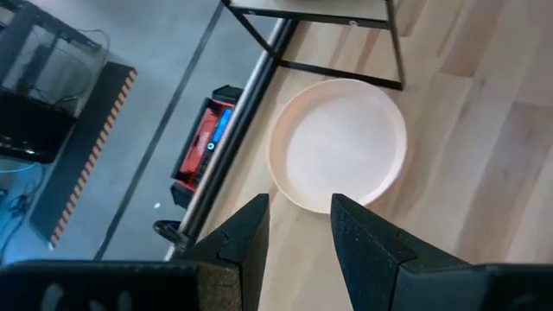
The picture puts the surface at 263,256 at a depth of nine centimetres.
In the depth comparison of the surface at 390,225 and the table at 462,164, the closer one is the surface at 390,225.
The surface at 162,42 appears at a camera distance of two hundred fifteen centimetres.
